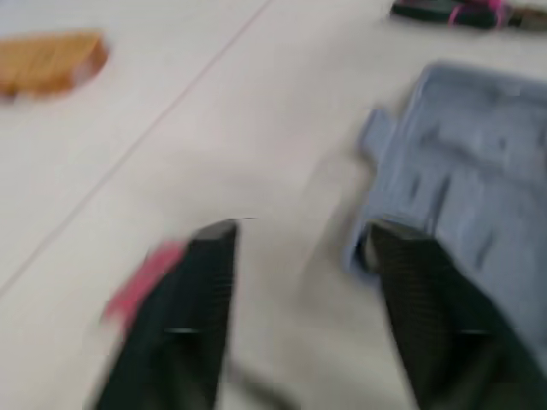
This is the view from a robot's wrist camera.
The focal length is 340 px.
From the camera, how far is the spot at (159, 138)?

11 in

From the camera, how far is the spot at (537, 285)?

7 in

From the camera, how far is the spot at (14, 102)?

13 in

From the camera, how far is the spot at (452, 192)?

8 in

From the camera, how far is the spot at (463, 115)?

10 in

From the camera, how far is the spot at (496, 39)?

12 in

